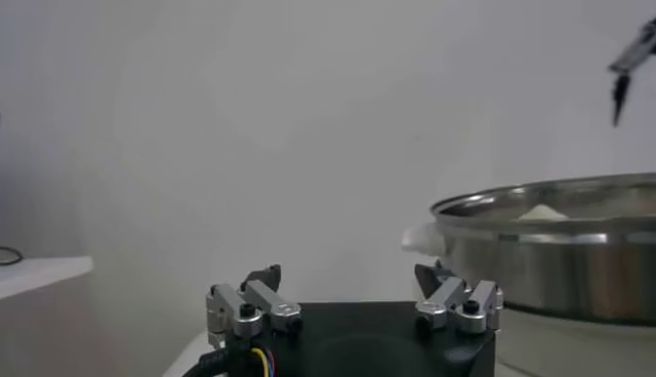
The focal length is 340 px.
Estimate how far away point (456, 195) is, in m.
0.67
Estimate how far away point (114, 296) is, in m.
0.67
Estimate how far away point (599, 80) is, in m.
0.65
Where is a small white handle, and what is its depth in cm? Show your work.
Position in the image: (422, 241)
Endpoints: (402, 239), (443, 239)
Size in pixels = 443 - 402 = 41 px
Physical size ≈ 4.3 cm
Distance = focal length * physical size / size in pixels = 340 * 4.3 / 41 = 35.7 cm
